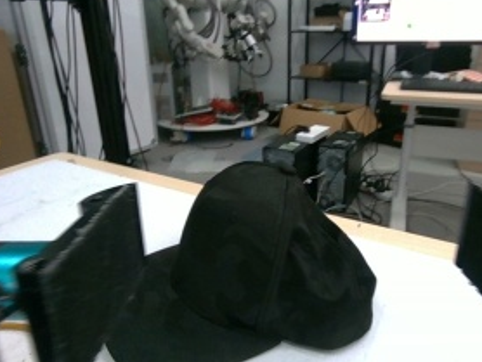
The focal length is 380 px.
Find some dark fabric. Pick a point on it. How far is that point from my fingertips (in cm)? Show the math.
Where the fingertips would meet: pixel (290, 203), depth: about 11.2 cm
Dark fabric: pixel (271, 274), depth: about 28.5 cm
Forward = object depth - fingertip depth = 28.5 - 11.2 = 17.3 cm
Right of the fingertips: about -0.1 cm
Down from the fingertips: about 6.4 cm
Total distance = sqrt(forward^2 + right^2 + down^2) = sqrt(17.3^2 + (-0.1)^2 + 6.4^2) = 18.4 cm
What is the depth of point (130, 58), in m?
2.31
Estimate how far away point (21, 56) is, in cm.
184.4
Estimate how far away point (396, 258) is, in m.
0.41
